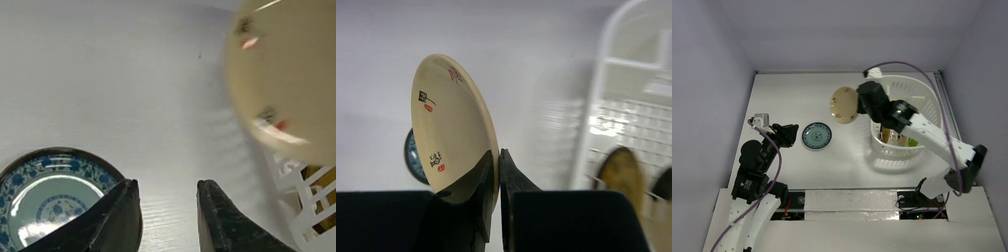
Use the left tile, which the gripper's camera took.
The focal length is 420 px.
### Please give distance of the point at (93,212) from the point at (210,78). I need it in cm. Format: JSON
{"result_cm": 54.2}

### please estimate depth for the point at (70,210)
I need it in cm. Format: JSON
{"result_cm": 42.1}

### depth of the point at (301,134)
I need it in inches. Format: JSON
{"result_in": 12.4}

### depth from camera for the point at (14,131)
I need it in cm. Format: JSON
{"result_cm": 44.7}

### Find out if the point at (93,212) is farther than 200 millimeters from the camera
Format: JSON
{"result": false}

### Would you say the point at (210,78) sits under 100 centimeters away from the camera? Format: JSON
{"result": true}

